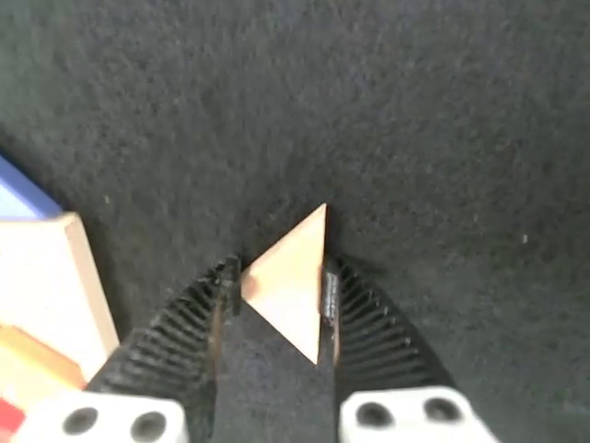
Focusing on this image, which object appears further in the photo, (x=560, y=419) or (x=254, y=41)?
(x=560, y=419)

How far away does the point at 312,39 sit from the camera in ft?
0.315

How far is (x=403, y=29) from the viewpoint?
0.310 feet

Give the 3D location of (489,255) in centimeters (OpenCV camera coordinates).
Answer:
(5.6, 1.1, 11.7)

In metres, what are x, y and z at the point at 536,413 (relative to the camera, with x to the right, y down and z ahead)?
(0.083, 0.067, 0.141)

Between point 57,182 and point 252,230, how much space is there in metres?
0.054

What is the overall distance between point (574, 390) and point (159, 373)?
133 millimetres

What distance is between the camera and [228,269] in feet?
0.372

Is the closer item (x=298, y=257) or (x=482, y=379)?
(x=298, y=257)

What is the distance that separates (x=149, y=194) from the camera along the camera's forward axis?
113 mm

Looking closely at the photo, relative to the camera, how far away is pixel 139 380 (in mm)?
83

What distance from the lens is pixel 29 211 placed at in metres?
0.110

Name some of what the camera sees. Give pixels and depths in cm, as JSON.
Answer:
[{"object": "tan triangle", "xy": [297, 264], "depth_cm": 11.6}]

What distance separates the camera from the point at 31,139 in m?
0.108

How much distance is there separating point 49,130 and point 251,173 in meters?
0.052

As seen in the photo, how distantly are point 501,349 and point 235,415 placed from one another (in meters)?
0.091

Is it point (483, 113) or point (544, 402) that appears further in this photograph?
point (544, 402)

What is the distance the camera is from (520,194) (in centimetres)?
10.9
